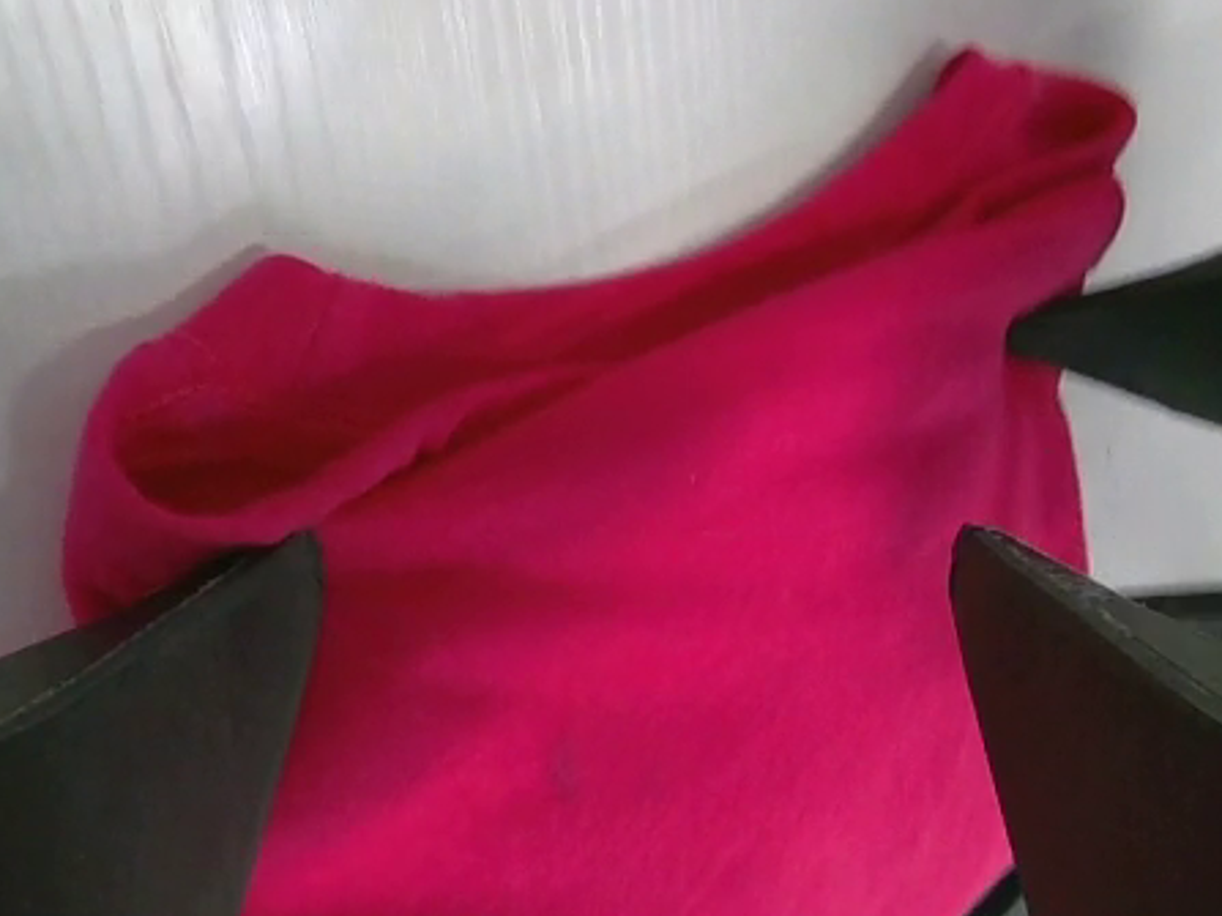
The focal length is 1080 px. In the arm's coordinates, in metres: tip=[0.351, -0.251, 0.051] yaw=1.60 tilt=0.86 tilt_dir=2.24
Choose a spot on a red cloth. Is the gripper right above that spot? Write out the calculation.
Red cloth: at (638, 794)
Where the gripper would land: (512, 487)
Gap right in the picture ≈ 0.021 m
Gap up in the picture ≈ -0.073 m
Picture right, in the arm's axes = (cos(yaw), sin(yaw)) = (cos(1.60), sin(1.60)) = (-0.029, 1.000)
Picture up, in the arm's axes = (-sin(yaw), cos(yaw)) = (-1.000, -0.029)
Move = gap right * picture right + gap up * picture up = 0.021 * (-0.029, 1.000) + (-0.073) * (-1.000, -0.029) = (0.072, 0.023) m
New position = tip + move = (0.351, -0.251) + (0.072, 0.023) = (0.423, -0.228) m
Distance to move = sqrt(0.072^2 + 0.023^2) = 0.076 m
Lined up (within 0.02 m)? 0.076 >= 0.02, so no
